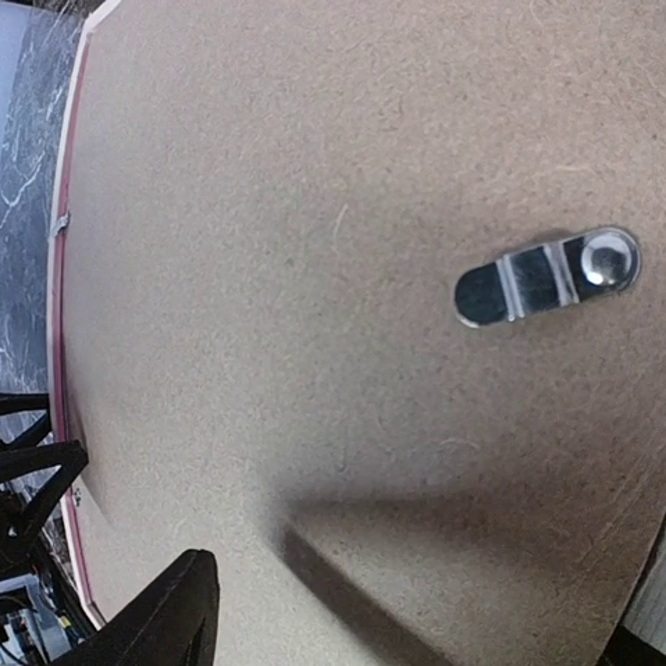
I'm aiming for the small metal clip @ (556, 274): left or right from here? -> I'm going with right.
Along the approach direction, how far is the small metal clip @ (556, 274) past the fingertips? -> The small metal clip @ (556, 274): 0.4 inches.
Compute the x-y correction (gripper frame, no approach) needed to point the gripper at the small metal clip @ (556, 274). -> Shift 1.3 inches right and 2.5 inches up.
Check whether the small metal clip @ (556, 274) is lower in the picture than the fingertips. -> No.
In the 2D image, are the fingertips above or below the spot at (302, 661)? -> In the 2D image, the fingertips are above the spot at (302, 661).
